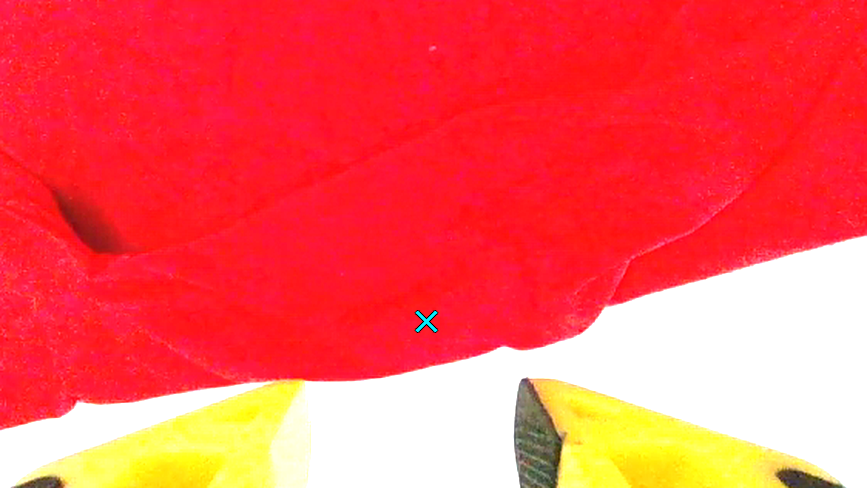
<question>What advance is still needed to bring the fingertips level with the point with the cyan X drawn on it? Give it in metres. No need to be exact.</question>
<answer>Around 0.13 m.</answer>
